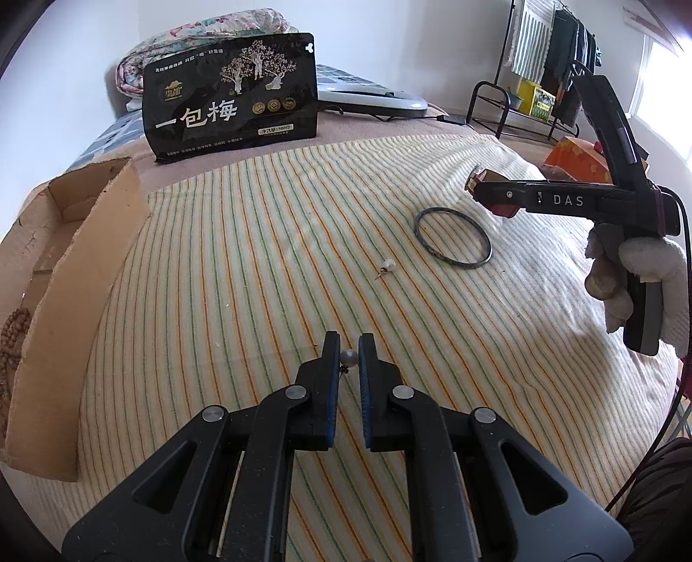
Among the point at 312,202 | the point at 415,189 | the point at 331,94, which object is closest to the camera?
the point at 312,202

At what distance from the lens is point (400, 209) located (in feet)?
0.733

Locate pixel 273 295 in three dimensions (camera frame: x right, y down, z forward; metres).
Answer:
(-0.045, 0.014, 0.158)

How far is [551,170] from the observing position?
1.194m

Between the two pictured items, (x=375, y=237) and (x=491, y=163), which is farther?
(x=491, y=163)

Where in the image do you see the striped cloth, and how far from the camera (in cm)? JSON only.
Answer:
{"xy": [260, 260], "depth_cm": 17.6}

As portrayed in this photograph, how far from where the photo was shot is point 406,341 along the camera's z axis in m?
0.146

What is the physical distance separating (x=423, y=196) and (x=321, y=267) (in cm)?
13.0

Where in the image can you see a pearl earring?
(348,358)

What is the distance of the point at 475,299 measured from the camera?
170 millimetres

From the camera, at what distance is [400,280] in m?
0.175

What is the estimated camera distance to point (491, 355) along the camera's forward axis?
14.2 centimetres

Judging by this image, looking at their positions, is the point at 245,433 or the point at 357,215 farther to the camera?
the point at 357,215

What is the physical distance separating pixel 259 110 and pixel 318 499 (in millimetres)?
374

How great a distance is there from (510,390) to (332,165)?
255 millimetres

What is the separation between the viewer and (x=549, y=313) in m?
0.166

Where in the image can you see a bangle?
[452, 238]

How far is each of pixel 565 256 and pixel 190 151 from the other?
466mm

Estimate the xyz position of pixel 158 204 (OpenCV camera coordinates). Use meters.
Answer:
(-0.189, -0.068, 0.213)

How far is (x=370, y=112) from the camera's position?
1.268 ft
